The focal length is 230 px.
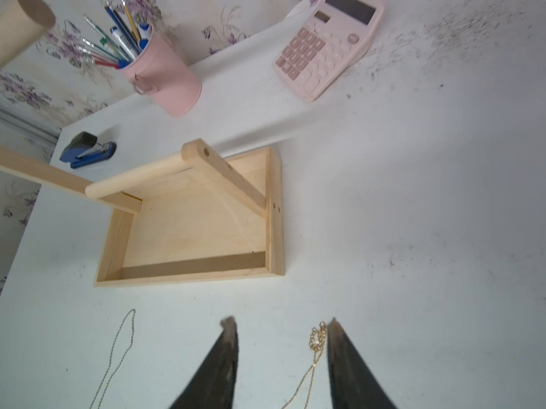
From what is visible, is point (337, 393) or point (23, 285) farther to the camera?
point (23, 285)

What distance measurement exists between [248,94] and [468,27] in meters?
0.31

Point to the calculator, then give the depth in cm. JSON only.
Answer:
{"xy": [327, 45], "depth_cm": 33.6}

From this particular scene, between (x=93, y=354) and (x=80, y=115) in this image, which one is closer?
(x=93, y=354)

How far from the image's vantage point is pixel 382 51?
0.32 m

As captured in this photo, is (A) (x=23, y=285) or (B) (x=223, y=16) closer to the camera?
(B) (x=223, y=16)

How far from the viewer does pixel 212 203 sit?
35.3 centimetres

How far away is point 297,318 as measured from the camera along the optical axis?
0.832 feet

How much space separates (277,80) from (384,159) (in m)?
0.22

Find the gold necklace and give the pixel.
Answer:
(316,340)

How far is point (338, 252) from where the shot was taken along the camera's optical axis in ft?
0.84

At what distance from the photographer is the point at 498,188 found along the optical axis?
0.703 feet

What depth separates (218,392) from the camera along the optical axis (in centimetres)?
7.0

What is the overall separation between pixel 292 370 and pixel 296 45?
420 mm

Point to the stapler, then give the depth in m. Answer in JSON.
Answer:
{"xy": [88, 151], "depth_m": 0.543}

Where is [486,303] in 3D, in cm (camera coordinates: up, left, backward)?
(-7.9, -18.3, -19.3)

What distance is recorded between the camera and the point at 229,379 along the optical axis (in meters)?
0.08

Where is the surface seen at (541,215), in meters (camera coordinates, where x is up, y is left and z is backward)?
(-0.009, -0.235, -0.196)

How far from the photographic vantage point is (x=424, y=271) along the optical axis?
219 mm

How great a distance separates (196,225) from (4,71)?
636 millimetres
